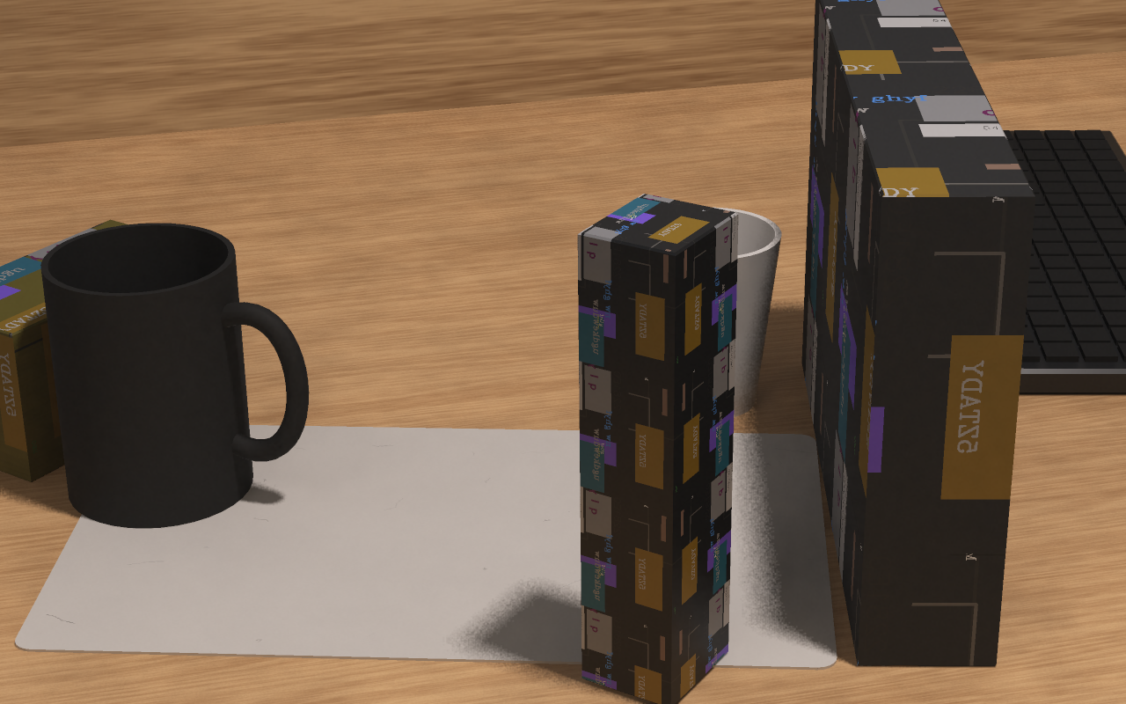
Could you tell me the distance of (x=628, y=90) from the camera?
150.9 cm

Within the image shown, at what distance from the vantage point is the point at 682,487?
0.79 m

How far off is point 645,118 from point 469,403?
1.450ft

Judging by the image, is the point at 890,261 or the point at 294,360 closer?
the point at 890,261

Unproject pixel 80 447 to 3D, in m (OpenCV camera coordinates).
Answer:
(-0.210, 0.042, 0.953)

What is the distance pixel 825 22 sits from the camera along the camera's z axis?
3.209 ft

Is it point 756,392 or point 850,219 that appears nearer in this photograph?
point 850,219

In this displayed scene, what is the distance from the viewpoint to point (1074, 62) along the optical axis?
1.56 m

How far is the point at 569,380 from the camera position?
43.04 inches

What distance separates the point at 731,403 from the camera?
2.672 feet

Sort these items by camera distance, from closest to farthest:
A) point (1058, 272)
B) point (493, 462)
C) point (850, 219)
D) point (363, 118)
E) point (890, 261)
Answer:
point (890, 261)
point (850, 219)
point (493, 462)
point (1058, 272)
point (363, 118)

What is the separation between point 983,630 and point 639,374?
0.597 feet

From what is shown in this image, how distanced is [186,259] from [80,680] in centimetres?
21.9

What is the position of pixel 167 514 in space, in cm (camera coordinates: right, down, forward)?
(-17.3, 7.1, 95.8)

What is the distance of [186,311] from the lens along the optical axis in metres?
0.93

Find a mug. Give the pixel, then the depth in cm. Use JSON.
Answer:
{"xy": [159, 374], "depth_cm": 93.0}

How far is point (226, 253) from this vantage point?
3.165ft

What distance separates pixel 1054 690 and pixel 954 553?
66mm
